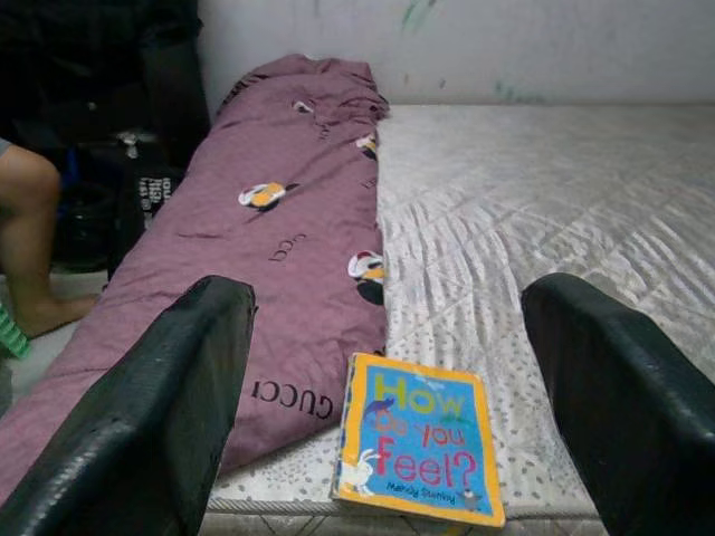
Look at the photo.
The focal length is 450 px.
camera-to-point (450, 156) distance:
111.0cm
point (235, 394) distance from point (245, 82):
142.2cm
d(point (26, 370), point (634, 292)):
123.6cm
larger camera distance point (245, 82) or point (235, 394):
Point (245, 82)
larger camera distance point (26, 370) or point (460, 249):
Point (26, 370)
depth order point (467, 376) vs point (634, 292) - farther:
Point (634, 292)
